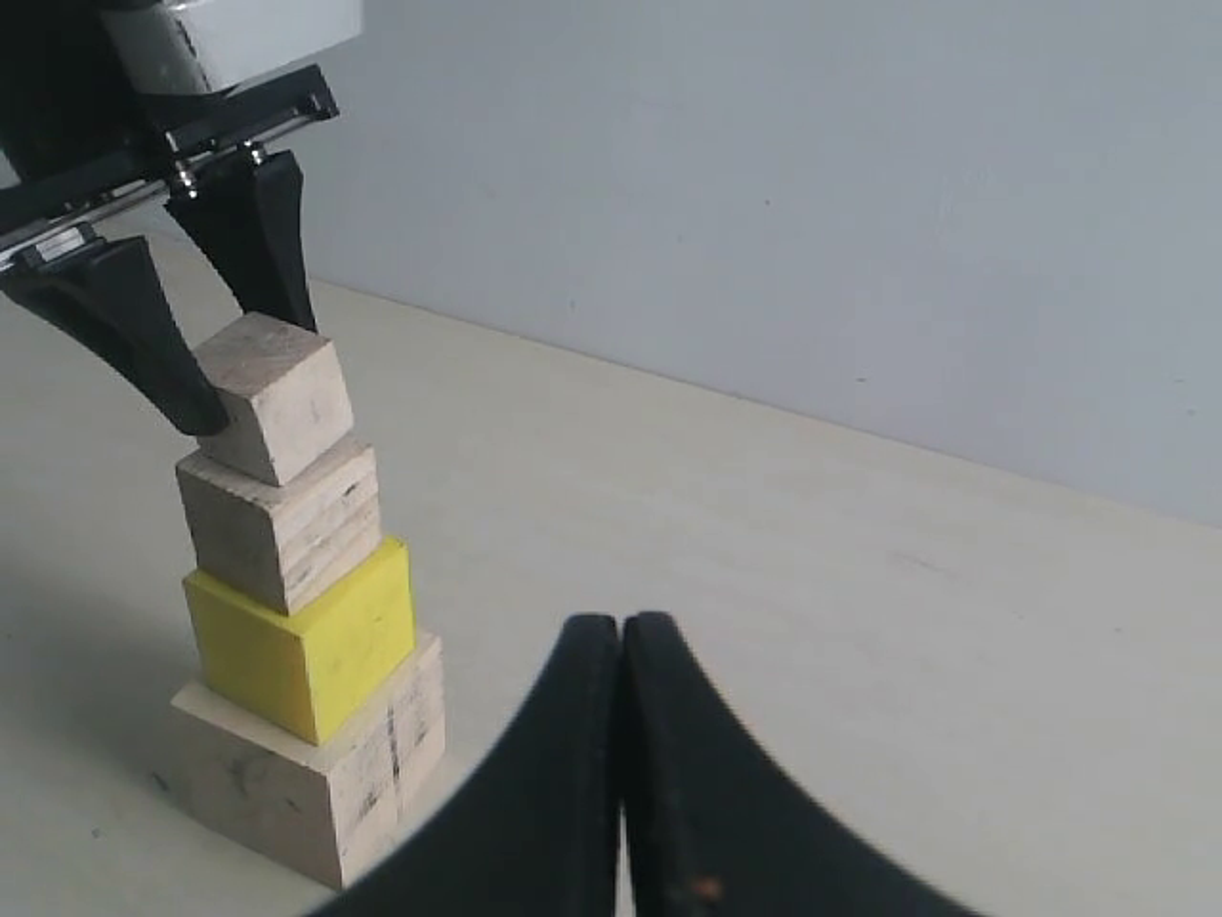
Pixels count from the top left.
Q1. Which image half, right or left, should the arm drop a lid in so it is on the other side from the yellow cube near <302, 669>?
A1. right

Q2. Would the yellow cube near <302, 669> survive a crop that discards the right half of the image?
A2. yes

